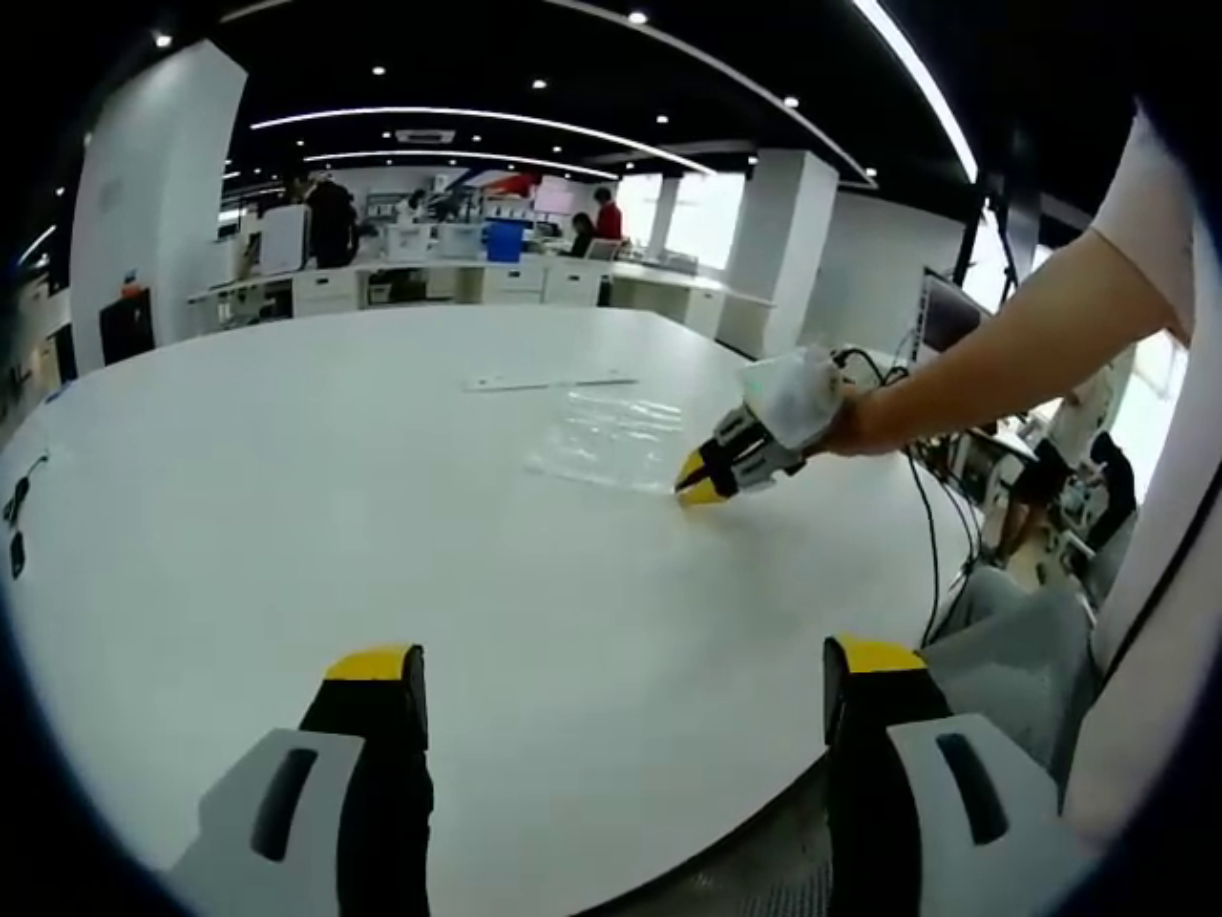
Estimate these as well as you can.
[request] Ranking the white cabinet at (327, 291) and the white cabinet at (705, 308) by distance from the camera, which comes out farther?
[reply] the white cabinet at (705, 308)
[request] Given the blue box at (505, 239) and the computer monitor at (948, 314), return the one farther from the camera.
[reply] the blue box
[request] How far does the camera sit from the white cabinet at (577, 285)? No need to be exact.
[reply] 2495 millimetres
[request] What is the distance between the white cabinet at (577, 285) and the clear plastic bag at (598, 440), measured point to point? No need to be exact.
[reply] 2306 millimetres
